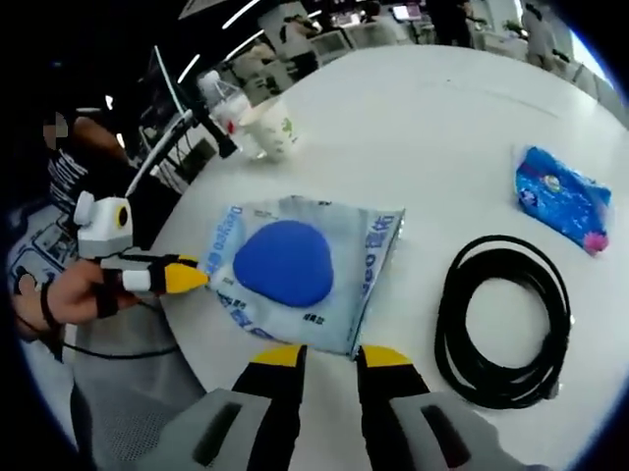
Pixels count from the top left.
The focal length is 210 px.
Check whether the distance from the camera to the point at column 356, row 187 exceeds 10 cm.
yes

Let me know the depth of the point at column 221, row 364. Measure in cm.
~16.1 cm

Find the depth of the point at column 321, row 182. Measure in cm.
~22.5 cm

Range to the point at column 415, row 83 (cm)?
~28.4 cm

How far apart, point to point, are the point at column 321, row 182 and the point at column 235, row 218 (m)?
~0.114 m

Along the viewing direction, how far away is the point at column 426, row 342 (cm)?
~11.2 cm

